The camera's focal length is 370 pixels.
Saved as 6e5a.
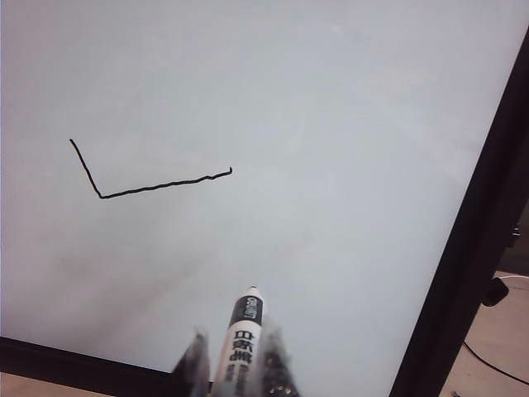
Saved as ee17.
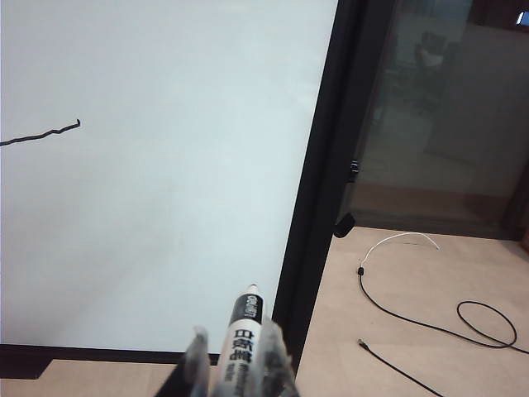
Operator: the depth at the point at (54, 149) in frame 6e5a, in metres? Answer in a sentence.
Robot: The z-distance from the camera to the point at (54, 149) in frame 6e5a is 0.308 m.
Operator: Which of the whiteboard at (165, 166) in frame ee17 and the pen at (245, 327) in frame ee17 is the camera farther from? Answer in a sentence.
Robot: Of the whiteboard at (165, 166) in frame ee17 and the pen at (245, 327) in frame ee17, the more remote from the camera is the whiteboard.
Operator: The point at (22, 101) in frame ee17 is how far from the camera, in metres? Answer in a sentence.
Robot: The range from the camera to the point at (22, 101) in frame ee17 is 0.274 m.
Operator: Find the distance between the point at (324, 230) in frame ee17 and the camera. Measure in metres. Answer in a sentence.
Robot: The point at (324, 230) in frame ee17 has a depth from the camera of 0.328 m.
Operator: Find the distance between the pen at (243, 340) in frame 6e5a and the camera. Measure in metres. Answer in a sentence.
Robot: The camera is separated from the pen at (243, 340) in frame 6e5a by 0.098 m.
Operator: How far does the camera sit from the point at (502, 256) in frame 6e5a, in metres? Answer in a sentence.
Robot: The point at (502, 256) in frame 6e5a has a depth from the camera of 0.280 m.
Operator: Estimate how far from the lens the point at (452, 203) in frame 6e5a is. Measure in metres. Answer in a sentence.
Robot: The depth of the point at (452, 203) in frame 6e5a is 0.283 m.
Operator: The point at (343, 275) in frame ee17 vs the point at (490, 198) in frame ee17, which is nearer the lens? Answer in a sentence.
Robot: Of the point at (490, 198) in frame ee17 and the point at (343, 275) in frame ee17, the one nearer the lens is the point at (343, 275) in frame ee17.
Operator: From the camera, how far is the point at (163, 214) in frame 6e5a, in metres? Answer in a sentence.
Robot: The z-distance from the camera to the point at (163, 214) in frame 6e5a is 0.318 m.
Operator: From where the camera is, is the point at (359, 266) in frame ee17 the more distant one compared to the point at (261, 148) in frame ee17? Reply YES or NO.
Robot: YES
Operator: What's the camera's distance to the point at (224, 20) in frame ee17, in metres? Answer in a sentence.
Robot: The z-distance from the camera to the point at (224, 20) in frame ee17 is 0.264 m.
